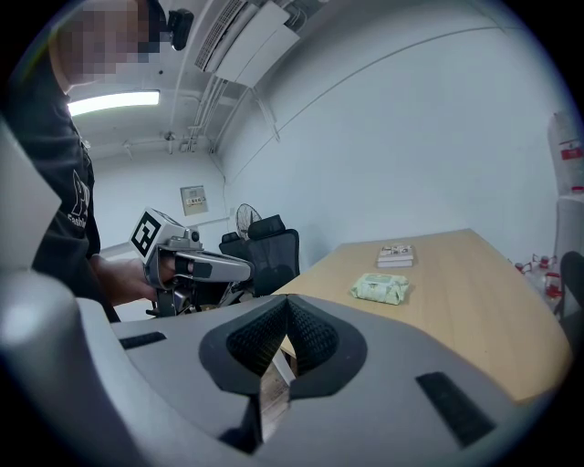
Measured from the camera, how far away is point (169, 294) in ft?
0.546

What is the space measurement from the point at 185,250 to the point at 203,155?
350.5 centimetres

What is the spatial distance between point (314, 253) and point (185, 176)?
9.602ft

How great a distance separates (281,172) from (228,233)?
195.9cm

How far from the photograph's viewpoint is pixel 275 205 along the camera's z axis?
1.835 meters

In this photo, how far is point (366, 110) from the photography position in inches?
31.59

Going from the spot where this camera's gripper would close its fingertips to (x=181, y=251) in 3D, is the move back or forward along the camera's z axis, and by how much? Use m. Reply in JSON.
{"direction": "forward", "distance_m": 0.066}

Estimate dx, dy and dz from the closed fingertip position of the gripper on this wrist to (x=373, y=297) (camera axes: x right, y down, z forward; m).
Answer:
(0.287, 0.178, 0.278)

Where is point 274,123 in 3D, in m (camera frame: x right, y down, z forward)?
(-0.188, -1.341, 1.511)

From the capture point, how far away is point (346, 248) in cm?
104.5

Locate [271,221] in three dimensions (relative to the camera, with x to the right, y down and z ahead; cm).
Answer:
(-15.5, -6.1, 120.6)

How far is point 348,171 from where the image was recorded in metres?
1.057

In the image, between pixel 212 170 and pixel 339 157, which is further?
pixel 212 170

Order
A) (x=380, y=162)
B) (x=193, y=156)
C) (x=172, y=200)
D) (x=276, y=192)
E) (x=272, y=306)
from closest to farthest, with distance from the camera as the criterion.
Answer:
(x=272, y=306) < (x=380, y=162) < (x=276, y=192) < (x=172, y=200) < (x=193, y=156)

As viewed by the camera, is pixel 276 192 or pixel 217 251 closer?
pixel 276 192

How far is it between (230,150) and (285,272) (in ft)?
8.551

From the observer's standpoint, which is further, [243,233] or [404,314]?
[243,233]

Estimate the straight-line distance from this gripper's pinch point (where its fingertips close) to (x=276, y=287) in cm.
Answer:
113.9

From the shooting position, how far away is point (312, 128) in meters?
1.180

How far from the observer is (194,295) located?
0.636ft

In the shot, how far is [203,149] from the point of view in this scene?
2626 mm

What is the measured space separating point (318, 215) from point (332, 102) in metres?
1.099

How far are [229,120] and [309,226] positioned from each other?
2.430 meters

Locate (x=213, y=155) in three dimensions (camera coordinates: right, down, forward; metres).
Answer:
(-1.800, -1.725, 2.806)

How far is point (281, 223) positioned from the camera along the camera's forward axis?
3.851ft

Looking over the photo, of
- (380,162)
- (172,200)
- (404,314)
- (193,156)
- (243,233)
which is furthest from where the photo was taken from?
(193,156)

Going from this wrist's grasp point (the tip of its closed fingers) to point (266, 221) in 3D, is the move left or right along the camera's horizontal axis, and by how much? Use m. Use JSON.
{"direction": "left", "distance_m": 0.192}
